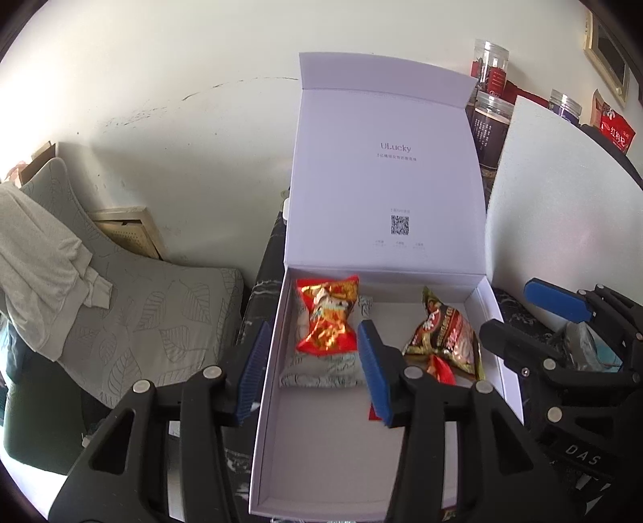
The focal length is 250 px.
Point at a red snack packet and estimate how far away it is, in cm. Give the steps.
Pixel: (329, 302)
Opposite edges: (327, 280), (327, 355)
Apparent size = 355 - 280 = 75 px
Real size ≈ 6.2 cm
Distance = focal length × real size / apparent size = 250 × 6.2 / 75 = 20.7 cm
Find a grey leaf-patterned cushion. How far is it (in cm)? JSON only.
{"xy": [168, 322], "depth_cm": 55.5}
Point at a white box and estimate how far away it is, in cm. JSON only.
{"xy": [322, 464], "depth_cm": 16.1}
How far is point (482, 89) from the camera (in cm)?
24.1
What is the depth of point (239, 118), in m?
0.398
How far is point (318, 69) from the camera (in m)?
0.231
